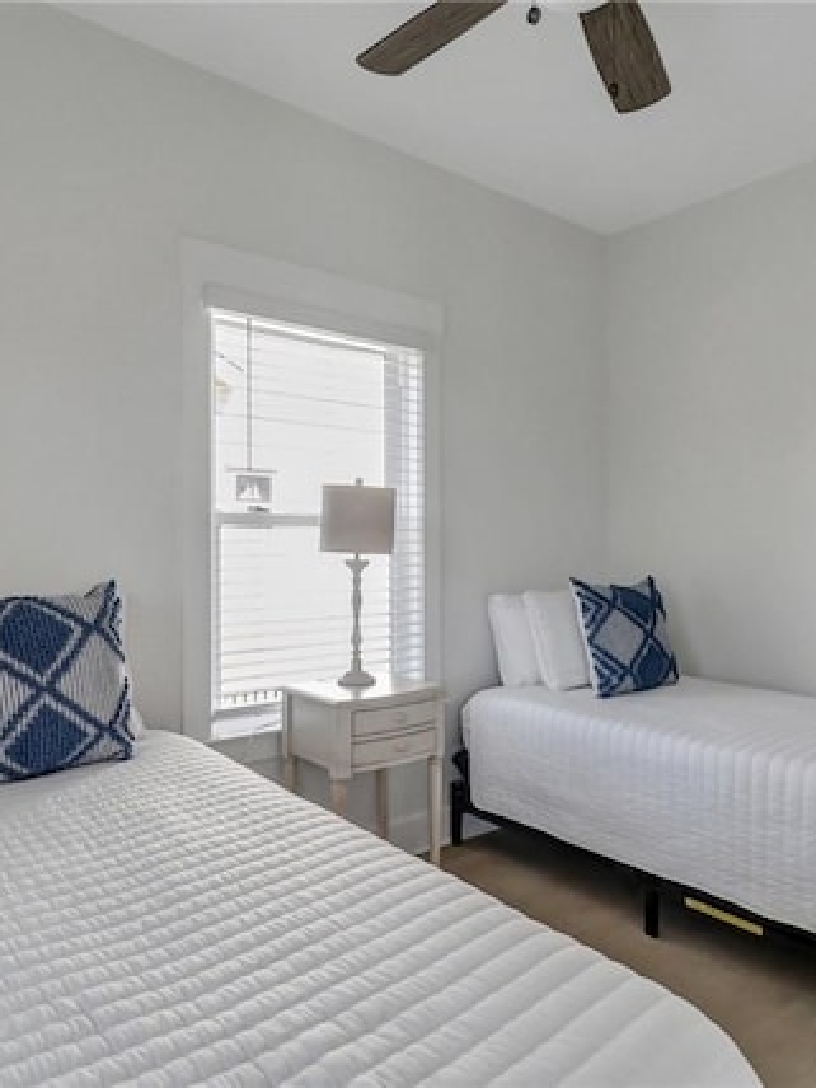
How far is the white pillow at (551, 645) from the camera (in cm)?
306.2
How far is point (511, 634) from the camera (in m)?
3.168
